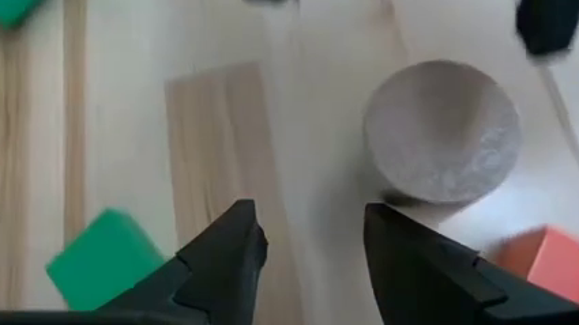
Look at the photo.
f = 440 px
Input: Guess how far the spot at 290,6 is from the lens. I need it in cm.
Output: 16.8 cm
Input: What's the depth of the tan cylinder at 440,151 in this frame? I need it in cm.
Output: 8.6 cm
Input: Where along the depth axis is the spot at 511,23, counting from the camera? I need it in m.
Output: 0.152 m
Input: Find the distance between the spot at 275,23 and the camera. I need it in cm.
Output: 16.7 cm
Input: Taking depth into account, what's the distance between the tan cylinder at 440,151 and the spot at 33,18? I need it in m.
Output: 0.183 m
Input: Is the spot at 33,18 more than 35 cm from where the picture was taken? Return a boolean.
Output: false
